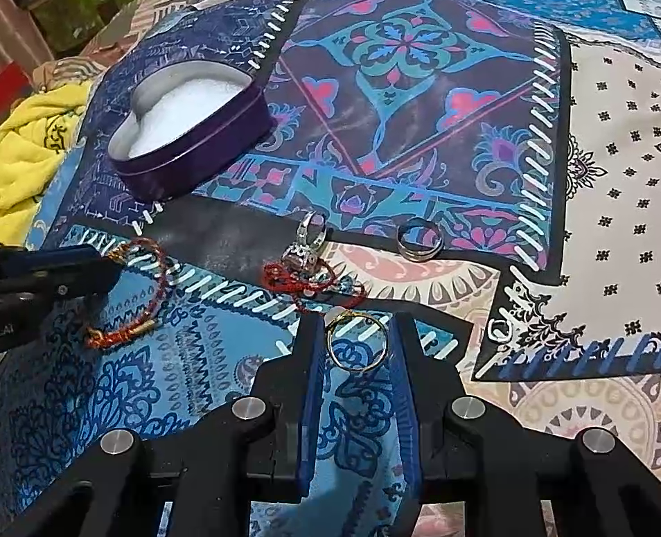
In camera coordinates, the heart tin located at (x=190, y=138) has a depth of 22 centimeters.
In camera coordinates, the point at (x=152, y=493) has a depth of 7 centimeters.
In camera coordinates, the point at (x=473, y=17) has a depth of 25 centimeters.
In camera coordinates, the point at (x=334, y=325) has a depth of 17 centimeters.
In camera coordinates, the point at (x=585, y=69) has a depth of 20 centimeters.
In camera coordinates, the point at (x=123, y=274) has a depth of 21 centimeters.
The distance of the heart tin located at (x=190, y=138) from the point at (x=334, y=325) is about 13 centimeters.
The 3D distance between the point at (x=123, y=274) and the point at (x=163, y=178) comes to 6 centimeters.
